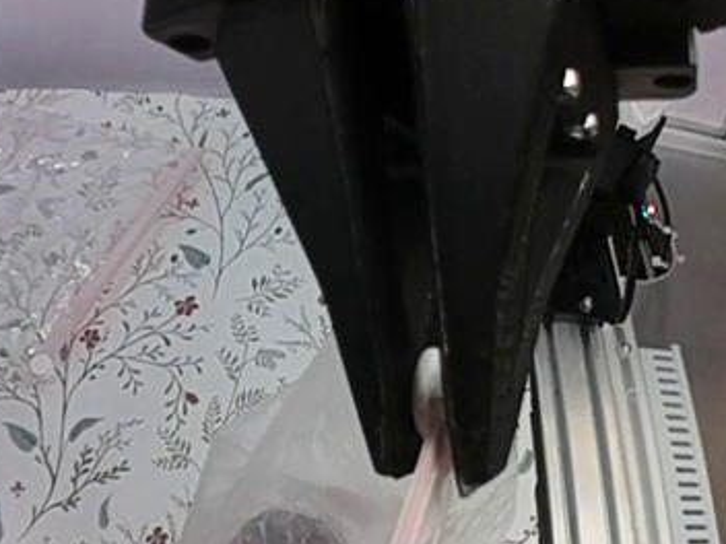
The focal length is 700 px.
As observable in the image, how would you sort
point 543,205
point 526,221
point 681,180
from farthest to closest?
1. point 681,180
2. point 543,205
3. point 526,221

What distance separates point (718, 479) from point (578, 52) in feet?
1.523

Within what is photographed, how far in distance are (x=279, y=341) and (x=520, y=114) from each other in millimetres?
427

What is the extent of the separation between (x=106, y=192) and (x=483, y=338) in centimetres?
54.9

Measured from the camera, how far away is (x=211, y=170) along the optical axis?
24.15 inches

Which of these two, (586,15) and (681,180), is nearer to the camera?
(586,15)

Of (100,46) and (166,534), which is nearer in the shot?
(166,534)

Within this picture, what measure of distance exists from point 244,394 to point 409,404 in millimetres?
374

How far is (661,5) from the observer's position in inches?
4.22

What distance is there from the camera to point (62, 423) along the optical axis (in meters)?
0.441

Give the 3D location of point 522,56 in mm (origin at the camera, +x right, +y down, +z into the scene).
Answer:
(20, -28, 86)

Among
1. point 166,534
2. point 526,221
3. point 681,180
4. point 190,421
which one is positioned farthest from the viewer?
point 681,180

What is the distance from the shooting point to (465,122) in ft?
0.297

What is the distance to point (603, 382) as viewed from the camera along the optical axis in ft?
1.651

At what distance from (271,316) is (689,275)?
370 millimetres

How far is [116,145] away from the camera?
0.629 meters

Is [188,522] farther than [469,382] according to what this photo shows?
Yes

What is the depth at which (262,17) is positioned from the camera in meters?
0.100

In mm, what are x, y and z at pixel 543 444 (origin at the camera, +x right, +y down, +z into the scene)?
(125, 118, 465)

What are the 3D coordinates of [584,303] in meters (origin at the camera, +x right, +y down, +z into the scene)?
(0.175, 0.024, 0.538)

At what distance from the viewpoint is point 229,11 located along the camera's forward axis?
103 mm

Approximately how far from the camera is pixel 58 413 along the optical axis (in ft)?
1.462
